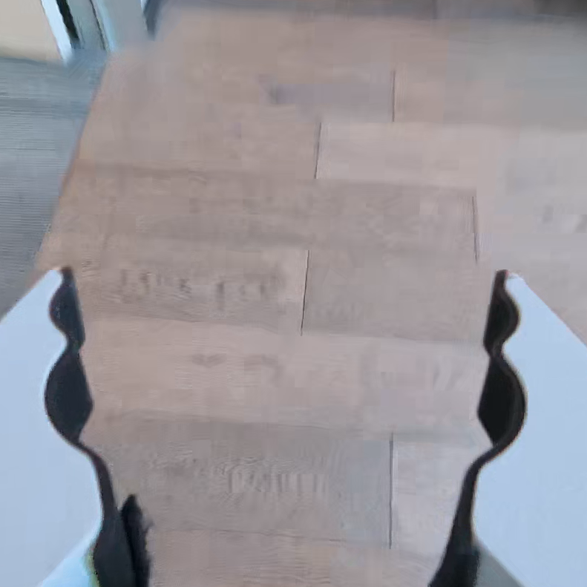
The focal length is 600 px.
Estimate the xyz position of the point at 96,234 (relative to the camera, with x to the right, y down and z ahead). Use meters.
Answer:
(-0.366, -0.105, 1.106)

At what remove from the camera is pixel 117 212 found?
113.0cm

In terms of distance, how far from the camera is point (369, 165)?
3.915 ft

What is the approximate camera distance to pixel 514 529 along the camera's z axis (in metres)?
0.071

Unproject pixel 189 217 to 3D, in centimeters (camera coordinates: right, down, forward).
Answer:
(-19.7, -14.0, 112.6)

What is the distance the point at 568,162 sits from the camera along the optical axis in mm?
1199

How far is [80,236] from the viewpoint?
110.3 cm

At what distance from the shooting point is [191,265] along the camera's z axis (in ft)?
3.512

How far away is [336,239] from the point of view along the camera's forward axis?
1.100 m

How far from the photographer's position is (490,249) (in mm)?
1090

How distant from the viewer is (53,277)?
12.3 centimetres
